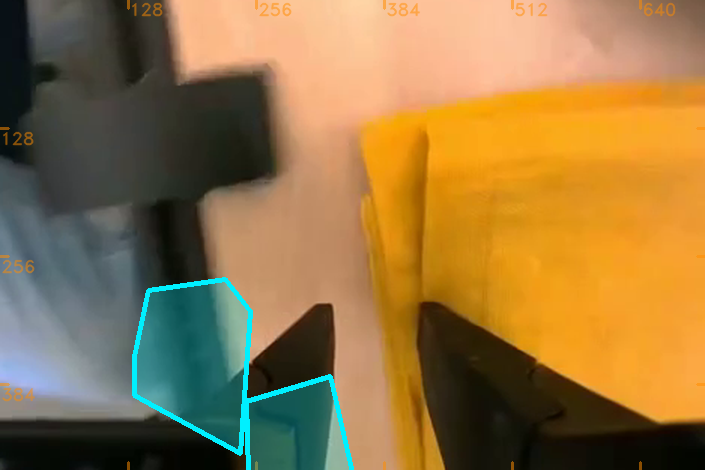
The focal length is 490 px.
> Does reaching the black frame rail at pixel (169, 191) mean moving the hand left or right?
left
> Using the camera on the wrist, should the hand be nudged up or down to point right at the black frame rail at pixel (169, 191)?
up
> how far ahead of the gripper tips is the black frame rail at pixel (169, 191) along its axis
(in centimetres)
1.6
